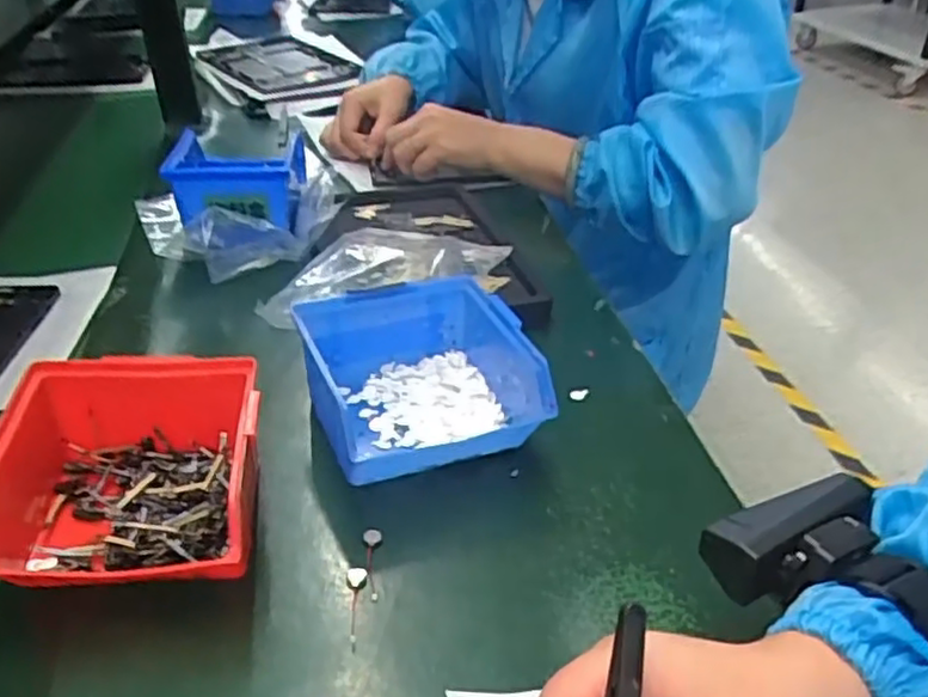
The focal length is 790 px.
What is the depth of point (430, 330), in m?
0.453
